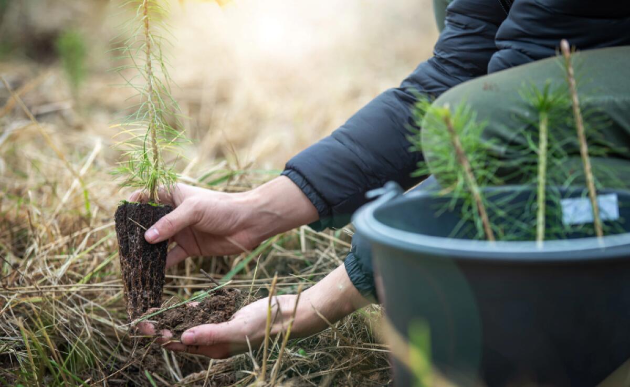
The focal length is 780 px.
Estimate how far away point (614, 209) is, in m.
0.525
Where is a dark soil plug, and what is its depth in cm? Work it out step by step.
Pixel: (141, 255)
Edges: (138, 203), (142, 312)
Apparent size = sqrt((142 - 138)^2 + (312 - 203)^2) = 109 px
True size: about 10.5 cm
Depth = focal length * true size / apparent size = 780 * 10.5 / 109 = 75.1 cm
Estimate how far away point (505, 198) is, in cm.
54.8
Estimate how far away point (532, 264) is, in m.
0.479
